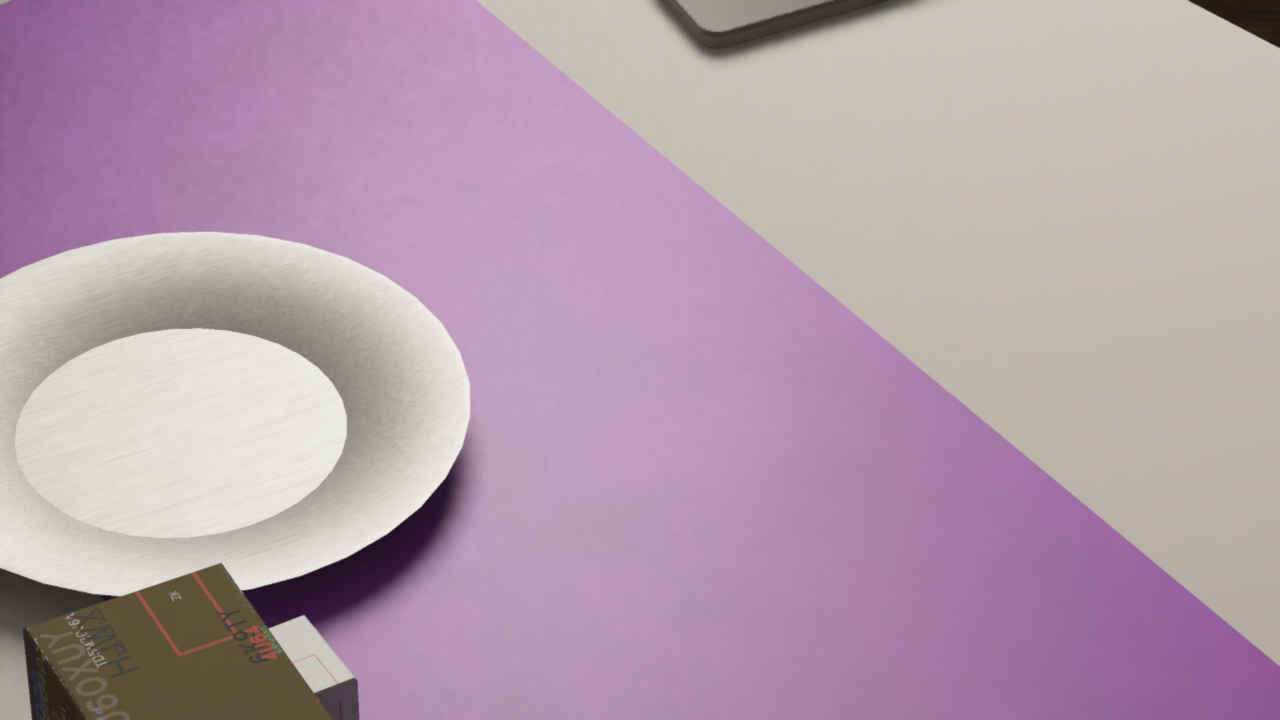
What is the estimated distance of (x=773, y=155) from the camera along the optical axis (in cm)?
200.0

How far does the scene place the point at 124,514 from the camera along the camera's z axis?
71.70 inches

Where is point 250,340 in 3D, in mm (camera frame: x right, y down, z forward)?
(-145, -7, 1900)

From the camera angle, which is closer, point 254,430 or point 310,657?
point 310,657

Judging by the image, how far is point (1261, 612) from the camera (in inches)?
70.36

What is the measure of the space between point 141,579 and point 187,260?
18.4 centimetres

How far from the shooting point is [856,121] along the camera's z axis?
79.44 inches

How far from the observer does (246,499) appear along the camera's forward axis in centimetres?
182.8

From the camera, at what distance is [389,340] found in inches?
74.29

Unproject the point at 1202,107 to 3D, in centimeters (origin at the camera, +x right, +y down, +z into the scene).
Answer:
(22.3, -10.0, 202.5)

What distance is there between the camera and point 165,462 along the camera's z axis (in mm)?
1844

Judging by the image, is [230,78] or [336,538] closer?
[336,538]

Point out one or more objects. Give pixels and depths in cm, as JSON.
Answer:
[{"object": "plate", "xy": [214, 410], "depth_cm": 186.7}]

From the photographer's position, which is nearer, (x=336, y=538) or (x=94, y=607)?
(x=94, y=607)

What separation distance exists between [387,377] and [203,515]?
9.5cm

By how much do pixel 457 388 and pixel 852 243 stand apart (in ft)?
0.604

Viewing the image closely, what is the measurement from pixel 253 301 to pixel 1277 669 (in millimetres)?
414

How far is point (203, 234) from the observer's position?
6.341ft
